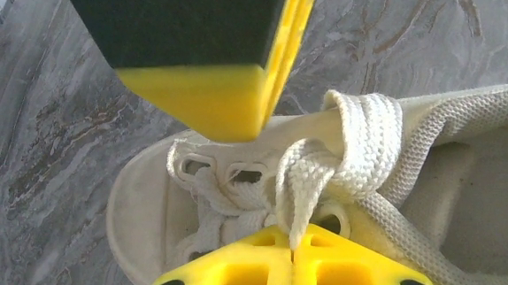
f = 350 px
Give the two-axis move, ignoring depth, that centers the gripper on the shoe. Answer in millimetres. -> 43 mm to the right / 13 mm up.
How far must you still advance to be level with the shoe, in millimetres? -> 11 mm.
